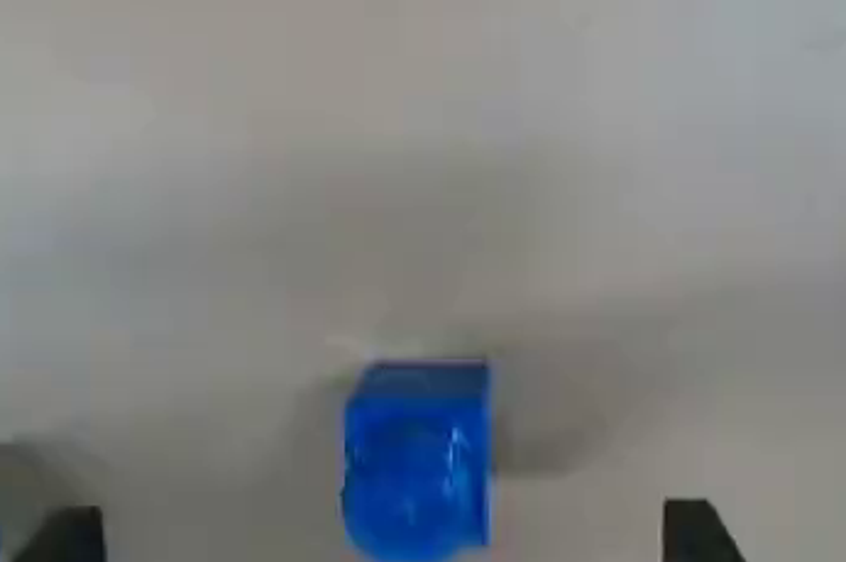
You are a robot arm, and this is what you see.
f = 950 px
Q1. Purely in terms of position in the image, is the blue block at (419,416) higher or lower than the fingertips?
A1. Higher.

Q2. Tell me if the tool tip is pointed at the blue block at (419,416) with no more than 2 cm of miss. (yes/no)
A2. Yes.

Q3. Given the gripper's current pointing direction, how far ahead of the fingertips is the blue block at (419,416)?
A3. 0.062 m.

